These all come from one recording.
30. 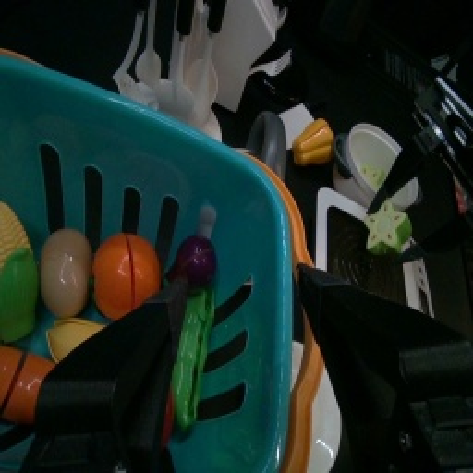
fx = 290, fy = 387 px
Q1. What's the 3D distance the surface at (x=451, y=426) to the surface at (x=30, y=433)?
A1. 10.0 inches.

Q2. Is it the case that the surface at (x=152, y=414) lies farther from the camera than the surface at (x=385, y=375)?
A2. Yes.

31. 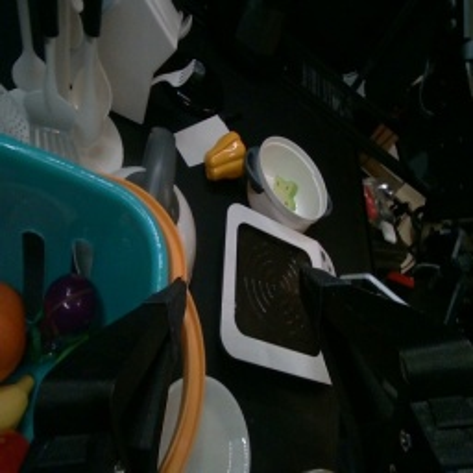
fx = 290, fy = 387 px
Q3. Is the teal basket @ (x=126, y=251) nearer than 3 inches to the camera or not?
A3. No.

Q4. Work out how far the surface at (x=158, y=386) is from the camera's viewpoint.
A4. 4.4 inches.

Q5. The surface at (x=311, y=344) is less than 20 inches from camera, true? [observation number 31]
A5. Yes.

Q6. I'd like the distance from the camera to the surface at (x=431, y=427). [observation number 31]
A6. 2.6 inches.

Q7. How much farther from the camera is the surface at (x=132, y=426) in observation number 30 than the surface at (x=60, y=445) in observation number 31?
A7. 1.3 inches.

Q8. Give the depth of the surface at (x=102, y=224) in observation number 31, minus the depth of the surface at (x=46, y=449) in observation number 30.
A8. 5.0 inches.

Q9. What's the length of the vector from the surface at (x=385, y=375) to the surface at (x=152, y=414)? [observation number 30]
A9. 3.1 inches.

